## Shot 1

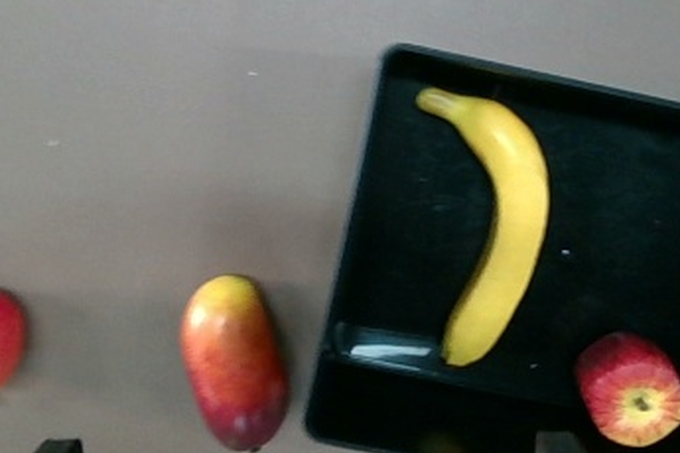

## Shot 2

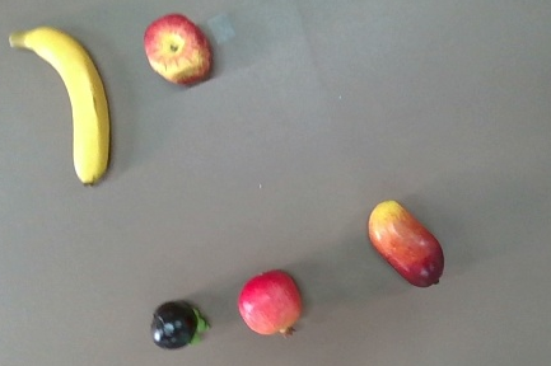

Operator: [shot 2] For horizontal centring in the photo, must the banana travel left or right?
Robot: right
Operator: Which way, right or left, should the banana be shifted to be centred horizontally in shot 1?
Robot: left
